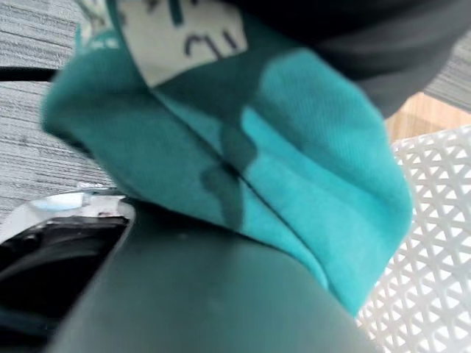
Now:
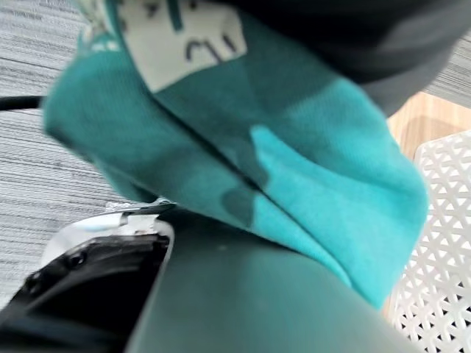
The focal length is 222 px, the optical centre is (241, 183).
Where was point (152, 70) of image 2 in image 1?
moved
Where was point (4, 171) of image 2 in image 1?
out of view
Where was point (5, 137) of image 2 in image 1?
out of view
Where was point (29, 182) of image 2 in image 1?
out of view
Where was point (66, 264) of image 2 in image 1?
on the gripper
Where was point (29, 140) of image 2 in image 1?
out of view
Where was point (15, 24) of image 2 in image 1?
out of view
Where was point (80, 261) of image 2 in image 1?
on the gripper
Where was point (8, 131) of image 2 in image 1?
out of view
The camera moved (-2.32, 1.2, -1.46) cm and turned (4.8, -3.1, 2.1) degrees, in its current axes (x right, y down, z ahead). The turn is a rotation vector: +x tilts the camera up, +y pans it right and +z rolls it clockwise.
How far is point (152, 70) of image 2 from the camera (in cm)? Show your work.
Match in image 1: it moved, so can't triangulate
Depth by eye ~ 5.6 cm
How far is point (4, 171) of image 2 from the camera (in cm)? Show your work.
Match in image 1: out of view, so can't triangulate
Depth by eye ~ 65.6 cm
